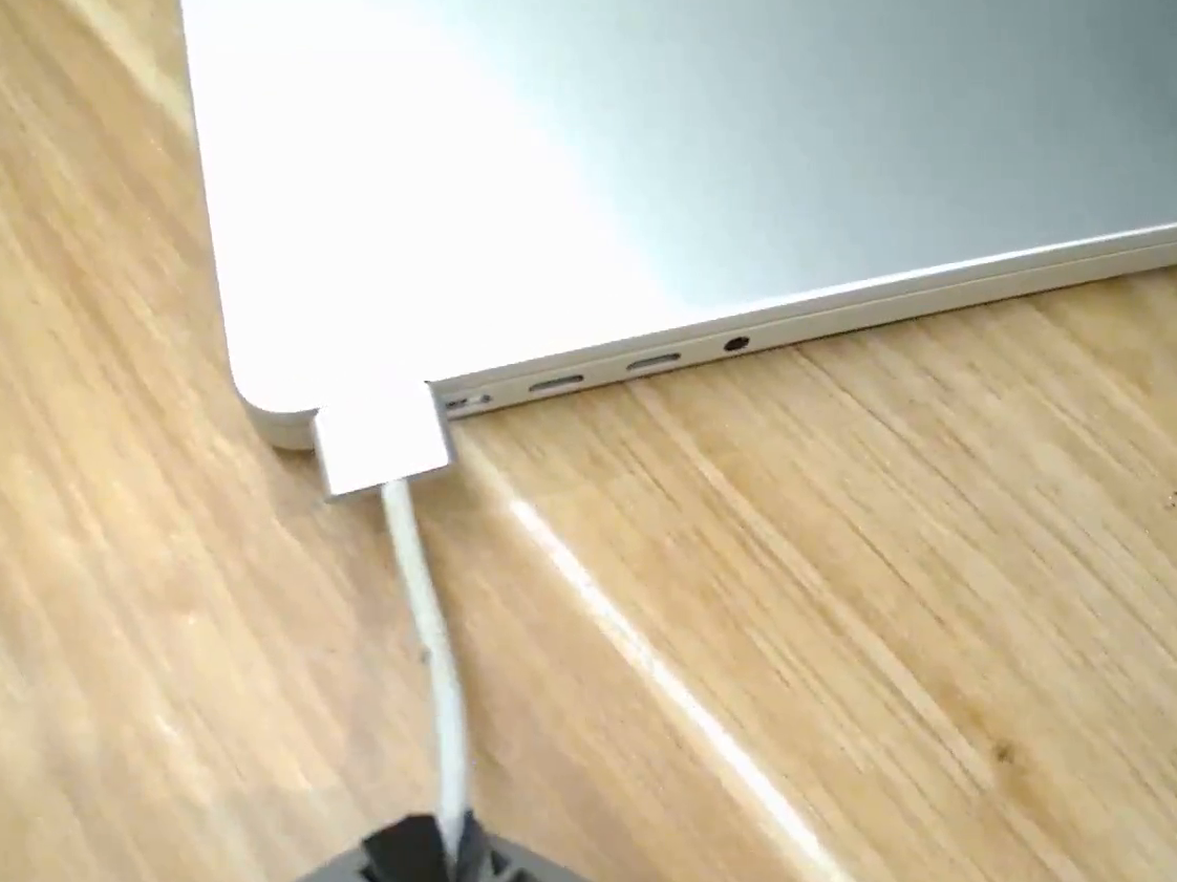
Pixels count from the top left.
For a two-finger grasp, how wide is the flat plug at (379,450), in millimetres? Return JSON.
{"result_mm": 18}
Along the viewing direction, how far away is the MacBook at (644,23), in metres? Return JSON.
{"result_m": 0.165}
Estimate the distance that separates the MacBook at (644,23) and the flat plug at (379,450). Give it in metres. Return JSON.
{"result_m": 0.090}
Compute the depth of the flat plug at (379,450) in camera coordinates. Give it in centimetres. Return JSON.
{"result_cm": 14.0}
